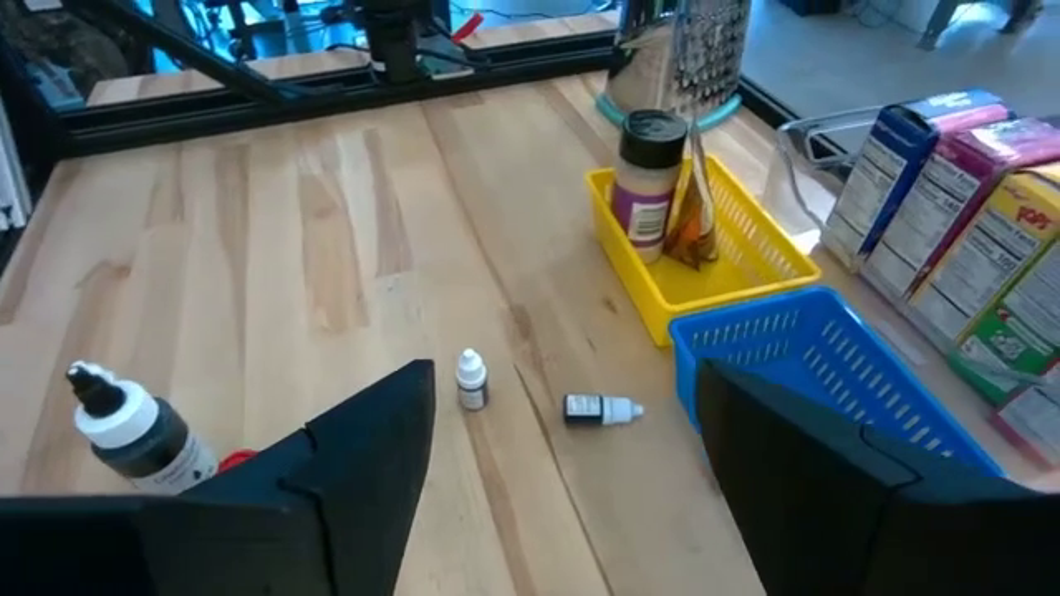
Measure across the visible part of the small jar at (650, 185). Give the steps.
Actual span ≈ 4.0 cm
Edge pixels: (617, 180), (674, 189)
Span in the image = sqrt((674 - 617)^2 + (189 - 180)^2) = 58 px
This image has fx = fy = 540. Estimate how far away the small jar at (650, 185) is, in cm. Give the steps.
Depth = focal length * actual span / span in the image = 540 * 4.0 / 58 = 37.2 cm
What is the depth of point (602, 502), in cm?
30.0
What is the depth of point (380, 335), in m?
0.382
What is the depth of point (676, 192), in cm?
42.6
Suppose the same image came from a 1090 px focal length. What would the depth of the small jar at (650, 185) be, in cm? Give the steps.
Depth = focal length * actual span / span in the image = 1090 * 4.0 / 58 = 75.2 cm
